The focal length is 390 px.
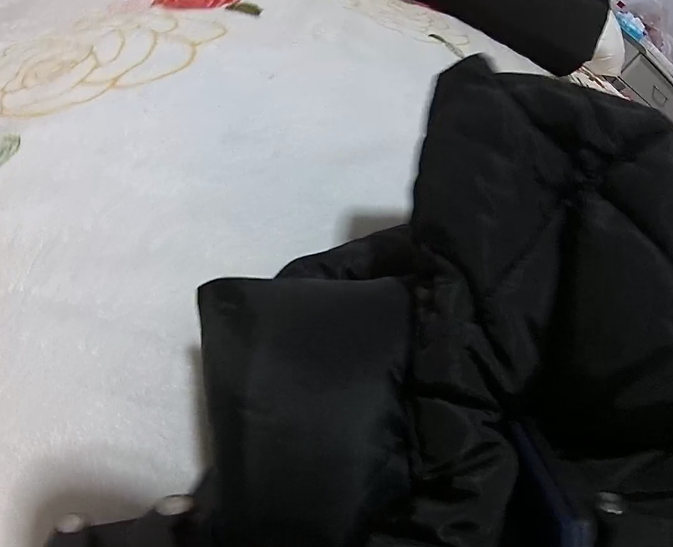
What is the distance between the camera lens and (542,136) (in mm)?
105

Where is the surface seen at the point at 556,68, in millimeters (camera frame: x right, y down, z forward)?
(364, -376, 529)

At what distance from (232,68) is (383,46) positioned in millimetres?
157

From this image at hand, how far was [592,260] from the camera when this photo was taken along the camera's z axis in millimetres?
93

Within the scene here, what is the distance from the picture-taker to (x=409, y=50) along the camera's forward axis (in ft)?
1.039

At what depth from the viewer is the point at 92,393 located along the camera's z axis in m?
0.097

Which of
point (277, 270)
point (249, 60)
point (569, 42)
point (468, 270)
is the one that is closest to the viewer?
point (468, 270)

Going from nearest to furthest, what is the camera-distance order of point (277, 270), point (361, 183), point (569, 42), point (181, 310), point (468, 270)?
1. point (468, 270)
2. point (181, 310)
3. point (277, 270)
4. point (361, 183)
5. point (569, 42)

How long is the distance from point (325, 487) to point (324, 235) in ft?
0.337

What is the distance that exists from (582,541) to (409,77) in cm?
31.0

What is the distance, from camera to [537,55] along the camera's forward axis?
20.13 inches

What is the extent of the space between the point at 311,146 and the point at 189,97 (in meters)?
0.076

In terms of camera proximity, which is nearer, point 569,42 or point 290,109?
point 290,109

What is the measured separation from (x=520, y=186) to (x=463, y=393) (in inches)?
2.45

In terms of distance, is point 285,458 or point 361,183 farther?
point 361,183

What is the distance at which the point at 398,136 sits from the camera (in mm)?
219

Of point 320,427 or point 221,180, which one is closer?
point 320,427

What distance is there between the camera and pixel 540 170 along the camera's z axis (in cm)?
10.4

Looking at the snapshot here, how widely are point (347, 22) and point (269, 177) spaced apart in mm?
252

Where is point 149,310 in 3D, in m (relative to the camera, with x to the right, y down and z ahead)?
(-0.062, 0.010, 0.117)

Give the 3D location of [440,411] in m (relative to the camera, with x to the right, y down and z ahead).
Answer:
(0.024, 0.032, 0.084)

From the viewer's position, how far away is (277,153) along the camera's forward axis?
0.582 feet

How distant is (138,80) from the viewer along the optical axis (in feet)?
0.607
